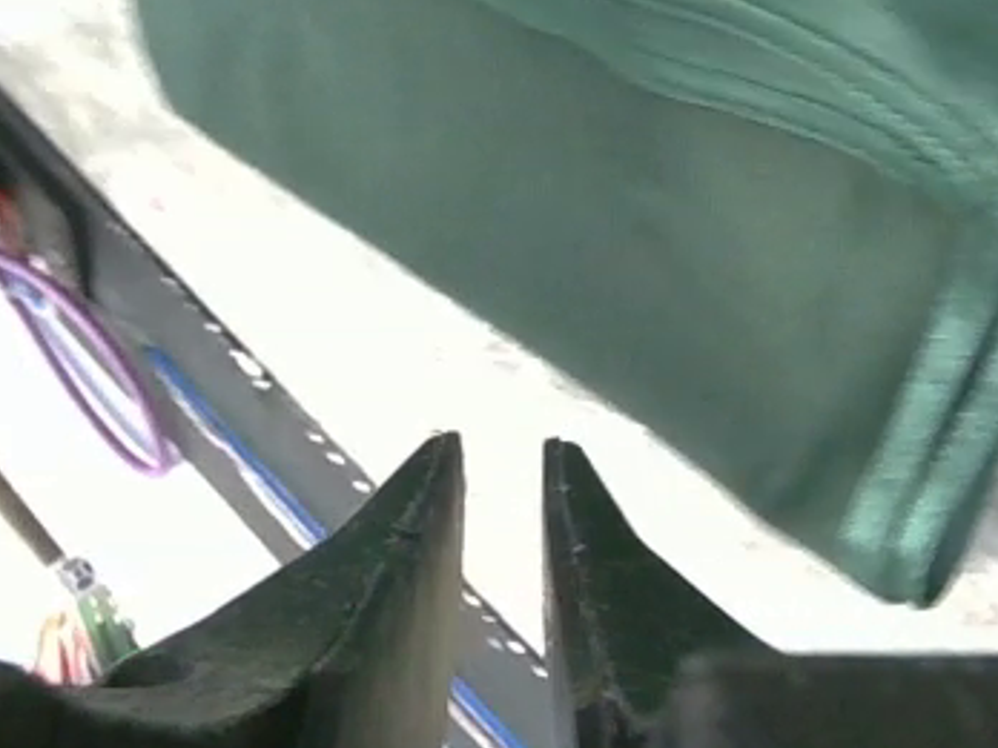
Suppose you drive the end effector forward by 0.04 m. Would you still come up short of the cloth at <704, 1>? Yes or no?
yes
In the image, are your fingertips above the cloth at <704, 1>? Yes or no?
no
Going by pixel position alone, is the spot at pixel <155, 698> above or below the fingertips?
below
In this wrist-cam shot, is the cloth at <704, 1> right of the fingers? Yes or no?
yes
